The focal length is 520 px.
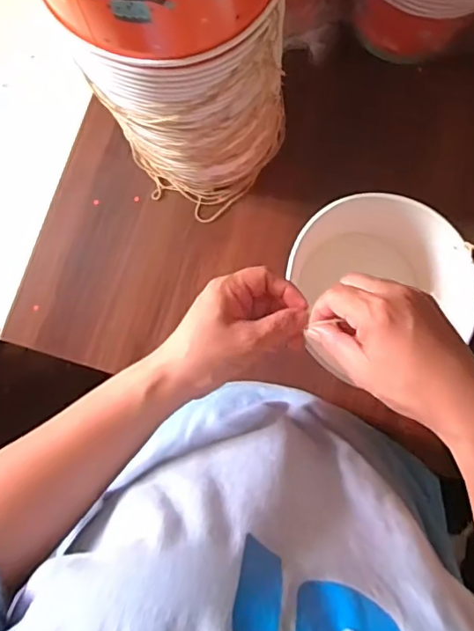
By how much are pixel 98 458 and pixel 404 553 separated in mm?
198

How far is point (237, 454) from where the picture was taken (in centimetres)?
38.6

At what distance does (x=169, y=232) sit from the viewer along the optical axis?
59.3 centimetres

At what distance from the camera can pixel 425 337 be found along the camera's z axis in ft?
1.07

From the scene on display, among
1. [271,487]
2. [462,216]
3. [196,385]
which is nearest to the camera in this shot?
[271,487]

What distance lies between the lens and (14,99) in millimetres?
618

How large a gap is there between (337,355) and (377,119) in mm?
351

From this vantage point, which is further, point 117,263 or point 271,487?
point 117,263

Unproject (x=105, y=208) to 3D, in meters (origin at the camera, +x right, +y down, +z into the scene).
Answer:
(-0.149, -0.129, 0.591)

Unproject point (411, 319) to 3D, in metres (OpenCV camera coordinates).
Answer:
(0.110, -0.002, 0.331)

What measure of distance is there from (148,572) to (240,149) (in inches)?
13.87

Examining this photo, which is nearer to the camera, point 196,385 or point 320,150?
point 196,385

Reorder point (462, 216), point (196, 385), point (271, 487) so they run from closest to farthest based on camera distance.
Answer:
point (271, 487) < point (196, 385) < point (462, 216)

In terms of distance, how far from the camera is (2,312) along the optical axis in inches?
23.39

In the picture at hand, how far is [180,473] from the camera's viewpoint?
0.38 metres

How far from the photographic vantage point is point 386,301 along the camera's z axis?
0.34m

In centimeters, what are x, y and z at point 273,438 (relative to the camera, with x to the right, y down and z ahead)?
(2.7, 7.9, 40.1)

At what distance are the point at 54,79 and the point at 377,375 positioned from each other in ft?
1.70

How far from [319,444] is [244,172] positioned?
0.29 metres

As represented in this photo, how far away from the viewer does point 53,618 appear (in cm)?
25.1

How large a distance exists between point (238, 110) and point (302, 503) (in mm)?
271

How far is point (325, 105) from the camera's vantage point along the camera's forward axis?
578mm
